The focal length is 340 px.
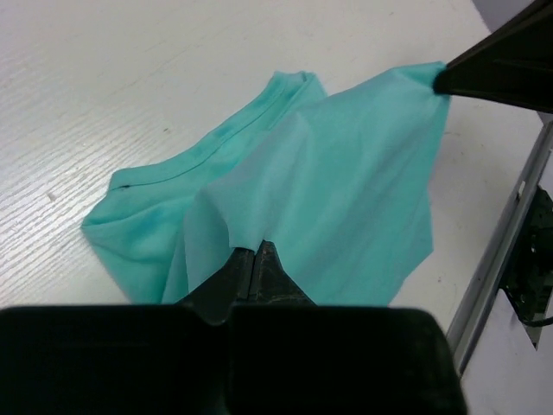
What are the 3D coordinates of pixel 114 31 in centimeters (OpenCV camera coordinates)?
(-11.5, -13.3, 24.9)

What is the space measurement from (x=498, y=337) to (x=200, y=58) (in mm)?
455

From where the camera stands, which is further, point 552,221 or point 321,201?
point 552,221

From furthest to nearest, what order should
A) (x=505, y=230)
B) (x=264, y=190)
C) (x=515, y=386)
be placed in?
(x=505, y=230), (x=515, y=386), (x=264, y=190)

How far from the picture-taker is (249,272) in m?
0.10

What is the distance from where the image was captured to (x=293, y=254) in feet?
0.55

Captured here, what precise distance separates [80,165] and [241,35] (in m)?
0.18

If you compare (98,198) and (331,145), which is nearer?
(331,145)

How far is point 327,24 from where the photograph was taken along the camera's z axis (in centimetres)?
35.6

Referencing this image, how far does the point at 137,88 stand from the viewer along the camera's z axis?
0.822 ft

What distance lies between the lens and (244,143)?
282 mm

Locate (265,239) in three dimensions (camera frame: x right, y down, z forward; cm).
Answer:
(-0.2, 1.2, 14.5)

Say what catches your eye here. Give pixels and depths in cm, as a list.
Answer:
- pinched fabric [328, 191]: 18.9 cm

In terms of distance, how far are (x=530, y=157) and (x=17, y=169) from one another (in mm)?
653

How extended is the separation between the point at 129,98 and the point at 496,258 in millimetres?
461

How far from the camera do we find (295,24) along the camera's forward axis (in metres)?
0.34

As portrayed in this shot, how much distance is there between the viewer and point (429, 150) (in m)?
0.26

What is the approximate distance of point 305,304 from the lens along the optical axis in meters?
0.08
